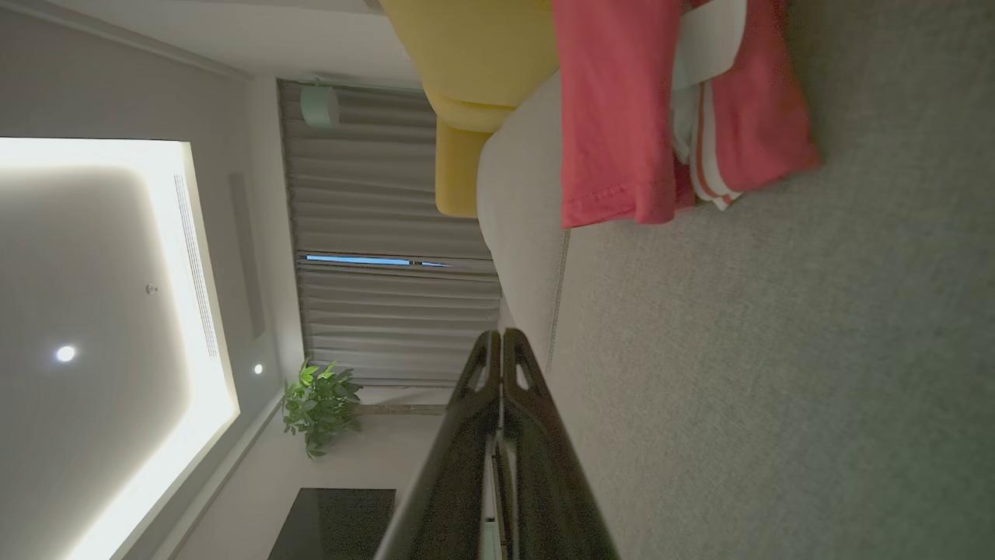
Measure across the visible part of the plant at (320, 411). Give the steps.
Actual span ≈ 72.9 cm
Edge pixels: (320, 456), (321, 372)
Apparent span = sqrt((321 - 320)^2 + (456 - 372)^2) = 84 px
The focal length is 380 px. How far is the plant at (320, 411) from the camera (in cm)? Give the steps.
Distance from the camera = focal length * actual span / apparent span = 380 * 72.9 / 84 = 329.8 cm
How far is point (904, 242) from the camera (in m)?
0.098
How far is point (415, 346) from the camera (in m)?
4.177
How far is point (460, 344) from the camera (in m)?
4.177
